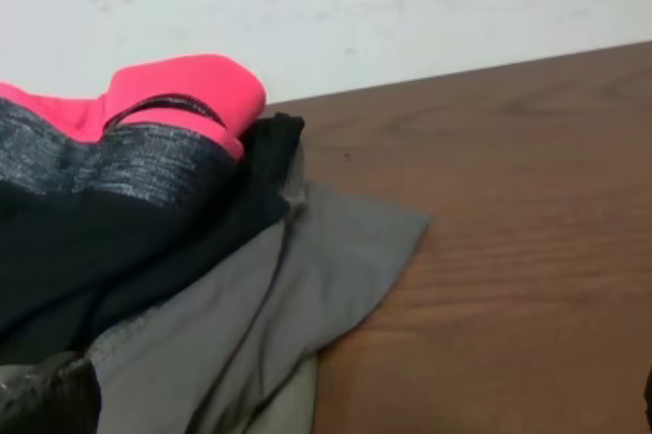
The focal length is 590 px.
the black garment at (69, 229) separation from fingertips: 0.180 m
